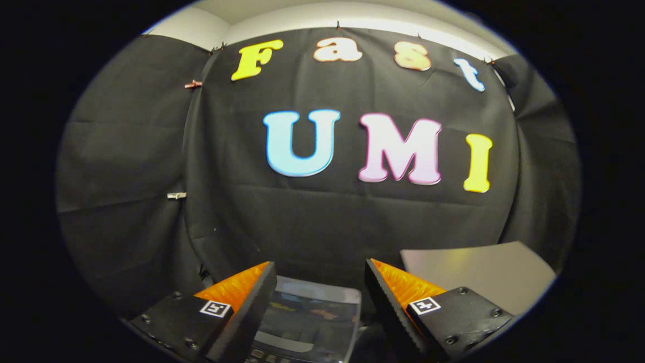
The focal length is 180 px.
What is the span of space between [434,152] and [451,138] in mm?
119

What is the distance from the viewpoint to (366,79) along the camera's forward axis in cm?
66.6

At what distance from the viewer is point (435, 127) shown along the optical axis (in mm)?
634

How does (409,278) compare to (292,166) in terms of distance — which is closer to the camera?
(409,278)

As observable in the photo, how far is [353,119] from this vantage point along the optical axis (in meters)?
0.699

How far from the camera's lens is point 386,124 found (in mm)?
677

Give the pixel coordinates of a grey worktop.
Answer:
(483, 271)

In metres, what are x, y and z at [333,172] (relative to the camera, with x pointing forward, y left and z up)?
(0.735, -0.046, 0.040)

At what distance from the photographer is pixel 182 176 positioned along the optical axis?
0.769m

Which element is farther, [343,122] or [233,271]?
[233,271]

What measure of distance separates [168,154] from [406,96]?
1176mm

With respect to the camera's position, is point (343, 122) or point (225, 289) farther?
point (343, 122)

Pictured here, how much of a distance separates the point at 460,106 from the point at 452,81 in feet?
0.536

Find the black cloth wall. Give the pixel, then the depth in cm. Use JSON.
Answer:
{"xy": [322, 218], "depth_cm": 75.5}

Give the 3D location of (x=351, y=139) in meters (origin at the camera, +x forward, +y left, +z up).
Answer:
(0.710, -0.117, 0.197)

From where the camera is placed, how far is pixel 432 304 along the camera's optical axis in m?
0.057

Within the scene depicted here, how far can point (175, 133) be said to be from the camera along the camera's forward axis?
701mm

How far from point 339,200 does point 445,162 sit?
495 mm

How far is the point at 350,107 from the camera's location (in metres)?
0.694
